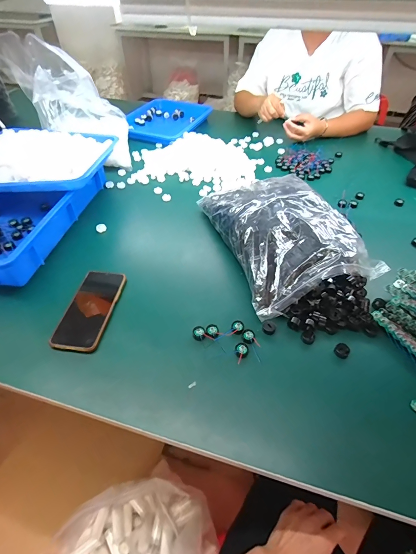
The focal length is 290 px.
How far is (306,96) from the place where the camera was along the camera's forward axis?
1020mm

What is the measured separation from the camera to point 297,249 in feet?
1.671

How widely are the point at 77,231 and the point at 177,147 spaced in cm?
42.4

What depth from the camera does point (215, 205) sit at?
642 millimetres

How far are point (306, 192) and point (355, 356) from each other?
32.5 cm

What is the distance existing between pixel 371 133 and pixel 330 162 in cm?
29.9

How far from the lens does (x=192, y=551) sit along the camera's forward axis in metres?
0.563

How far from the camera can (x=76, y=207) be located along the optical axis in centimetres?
66.8

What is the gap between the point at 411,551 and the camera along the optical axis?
0.420 meters

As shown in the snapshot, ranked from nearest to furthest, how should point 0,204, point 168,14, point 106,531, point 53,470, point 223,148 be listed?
point 168,14 < point 106,531 < point 0,204 < point 223,148 < point 53,470

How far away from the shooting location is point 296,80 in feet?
3.326

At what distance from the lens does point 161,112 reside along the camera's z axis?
111.7cm

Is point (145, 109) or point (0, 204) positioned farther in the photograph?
point (145, 109)

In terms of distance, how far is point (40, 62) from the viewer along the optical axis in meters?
0.748

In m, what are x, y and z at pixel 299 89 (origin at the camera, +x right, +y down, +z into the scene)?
(0.320, -0.655, 1.027)

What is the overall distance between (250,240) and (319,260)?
0.419 ft

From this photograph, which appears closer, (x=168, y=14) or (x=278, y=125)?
(x=168, y=14)

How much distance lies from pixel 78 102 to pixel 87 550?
1.045 meters

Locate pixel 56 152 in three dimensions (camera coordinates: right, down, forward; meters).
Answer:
(-0.357, -0.293, 0.692)

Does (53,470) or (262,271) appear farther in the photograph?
(53,470)

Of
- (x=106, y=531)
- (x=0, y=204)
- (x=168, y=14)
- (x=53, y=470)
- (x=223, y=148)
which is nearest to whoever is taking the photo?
(x=168, y=14)

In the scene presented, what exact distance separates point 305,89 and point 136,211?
0.763m

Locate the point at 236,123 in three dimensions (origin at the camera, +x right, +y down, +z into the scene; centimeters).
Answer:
(11.0, -58.3, 111.1)
